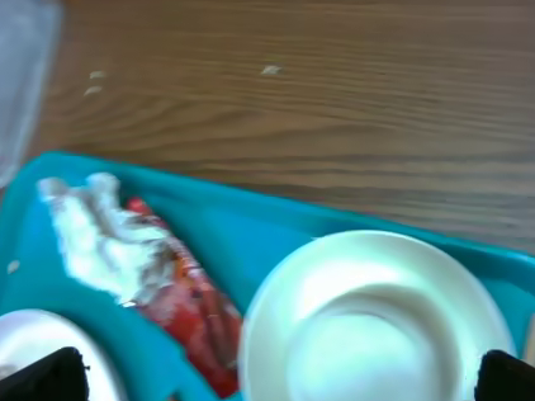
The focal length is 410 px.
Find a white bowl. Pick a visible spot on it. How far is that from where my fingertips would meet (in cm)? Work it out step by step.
Where the fingertips would meet: pixel (279, 371), depth ≈ 9.5 cm
White bowl: pixel (435, 310), depth ≈ 17.6 cm
Ahead = object depth - fingertip depth = 17.6 - 9.5 = 8.1 cm
Right of the fingertips ≈ 6.7 cm
Down from the fingertips ≈ 0.4 cm
Distance = √(ahead² + right² + down²) = √(8.1² + 6.7² + 0.4²) = 10.5 cm
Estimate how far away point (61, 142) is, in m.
0.349
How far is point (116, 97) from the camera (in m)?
0.336
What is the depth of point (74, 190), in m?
0.264
